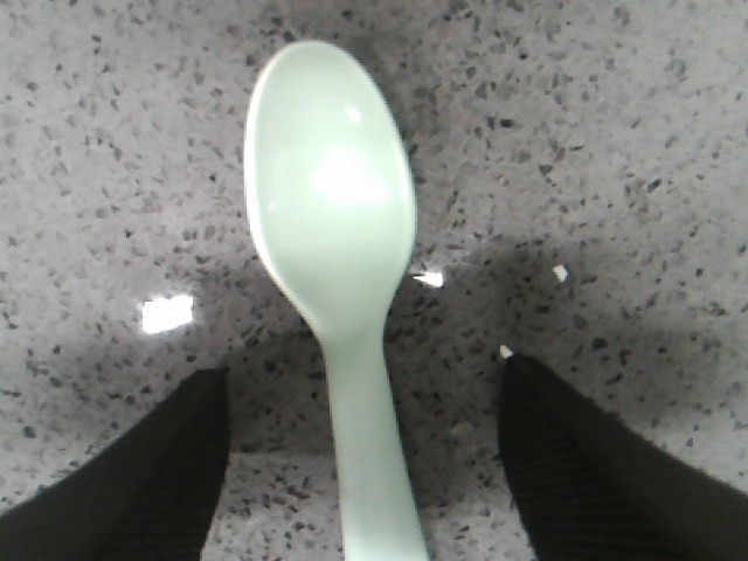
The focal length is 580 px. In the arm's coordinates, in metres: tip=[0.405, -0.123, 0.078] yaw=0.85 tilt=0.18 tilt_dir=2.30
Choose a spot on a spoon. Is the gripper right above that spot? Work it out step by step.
Spoon: pixel (331, 199)
Where the gripper would land: (363, 399)
Offset right in the image ≈ -0.006 m
Offset up in the image ≈ 0.041 m
Image right, in the arm's axes = (cos(yaw), sin(yaw)) = (cos(0.85), sin(0.85)) = (0.660, 0.751)
Image up, in the arm's axes = (-sin(yaw), cos(yaw)) = (-0.751, 0.660)
Move = offset right * image right + offset up * image up = -0.006 * (0.660, 0.751) + 0.041 * (-0.751, 0.660) = (-0.035, 0.023) m
New position = tip + move = (0.405, -0.123) + (-0.035, 0.023) = (0.370, -0.100) m
Distance to move = sqrt((-0.035)^2 + 0.023^2) = 0.042 m
Lined up (within 0.02 m)? 0.042 >= 0.02, so no
